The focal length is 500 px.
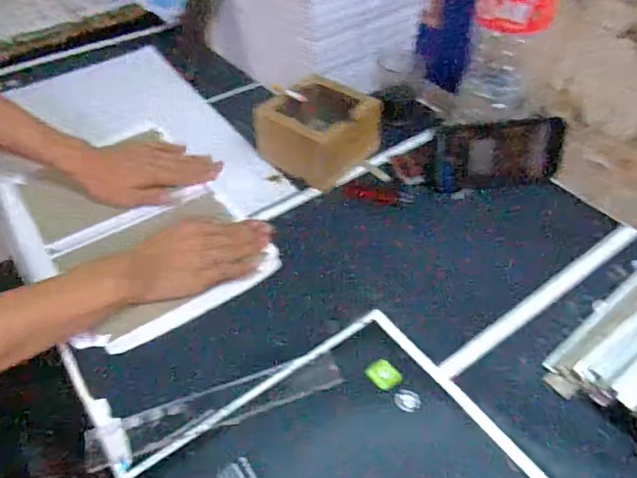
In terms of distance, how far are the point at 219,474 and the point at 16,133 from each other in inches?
19.54

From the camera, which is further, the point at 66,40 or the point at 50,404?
the point at 66,40

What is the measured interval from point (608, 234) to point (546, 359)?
21.8 cm

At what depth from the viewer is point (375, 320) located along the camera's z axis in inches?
20.46

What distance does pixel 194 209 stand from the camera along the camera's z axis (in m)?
0.62

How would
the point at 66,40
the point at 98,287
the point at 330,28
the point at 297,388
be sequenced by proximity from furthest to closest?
the point at 66,40 → the point at 330,28 → the point at 98,287 → the point at 297,388

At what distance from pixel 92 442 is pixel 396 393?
269mm

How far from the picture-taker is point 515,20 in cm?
55.0

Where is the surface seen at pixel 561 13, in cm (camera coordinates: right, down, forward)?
(29.8, -27.7, 61.8)

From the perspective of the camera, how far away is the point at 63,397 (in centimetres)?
44.8

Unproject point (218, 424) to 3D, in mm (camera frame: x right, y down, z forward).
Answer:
(-88, 164, 446)

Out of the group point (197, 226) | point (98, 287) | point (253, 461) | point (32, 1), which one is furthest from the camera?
point (32, 1)

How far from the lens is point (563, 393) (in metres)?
0.46

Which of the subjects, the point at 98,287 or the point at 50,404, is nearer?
the point at 50,404

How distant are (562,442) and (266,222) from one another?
380mm

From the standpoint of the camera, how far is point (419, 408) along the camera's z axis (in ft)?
1.48

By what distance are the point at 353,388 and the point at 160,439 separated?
0.17 m

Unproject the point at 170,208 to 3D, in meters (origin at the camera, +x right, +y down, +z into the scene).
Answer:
(-0.182, -0.037, 0.620)

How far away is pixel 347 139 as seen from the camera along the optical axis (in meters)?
0.66

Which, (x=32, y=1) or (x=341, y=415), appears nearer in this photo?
(x=341, y=415)

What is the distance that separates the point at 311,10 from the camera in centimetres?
67.7

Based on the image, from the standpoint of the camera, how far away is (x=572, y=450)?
42.0cm

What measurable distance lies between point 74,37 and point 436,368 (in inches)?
33.84
